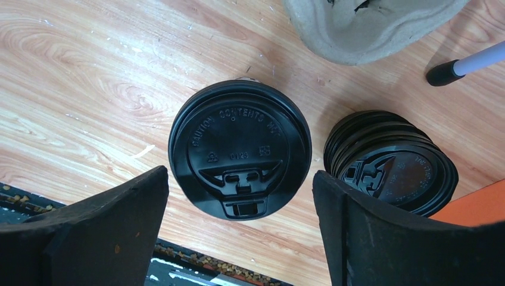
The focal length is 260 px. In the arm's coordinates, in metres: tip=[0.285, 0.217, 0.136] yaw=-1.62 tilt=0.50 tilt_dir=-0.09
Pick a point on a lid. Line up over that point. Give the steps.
Lid: pixel (240, 148)
Spot straight below the gripper: (239, 170)
Error right in the picture ≈ 0.001 m
Error up in the picture ≈ 0.014 m
Picture right, in the arm's axes = (cos(yaw), sin(yaw)) = (cos(-1.62), sin(-1.62)) = (-0.049, -0.999)
Picture up, in the arm's axes = (-sin(yaw), cos(yaw)) = (0.999, -0.049)
Move = error right · picture right + error up · picture up = 0.001 · (-0.049, -0.999) + 0.014 · (0.999, -0.049) = (0.014, -0.002) m
Target = tip + move = (0.285, 0.217) + (0.014, -0.002) = (0.299, 0.215) m
Length of the move = √(0.014² + (-0.002)²) = 0.014 m
Lined up to begin with (within 0.02 m)? 0.014 < 0.02, so yes
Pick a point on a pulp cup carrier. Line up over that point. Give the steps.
Pulp cup carrier: pixel (369, 30)
Spot straight below the gripper: (239, 170)
Error right in the picture ≈ 0.087 m
Error up in the picture ≈ 0.077 m
Picture right, in the arm's axes = (cos(yaw), sin(yaw)) = (cos(-1.62), sin(-1.62)) = (-0.049, -0.999)
Picture up, in the arm's axes = (-sin(yaw), cos(yaw)) = (0.999, -0.049)
Move = error right · picture right + error up · picture up = 0.087 · (-0.049, -0.999) + 0.077 · (0.999, -0.049) = (0.073, -0.091) m
Target = tip + move = (0.285, 0.217) + (0.073, -0.091) = (0.358, 0.126) m
Length of the move = √(0.073² + (-0.091)²) = 0.117 m
Lined up to begin with (within 0.02 m)? 0.117 ≥ 0.02, so no
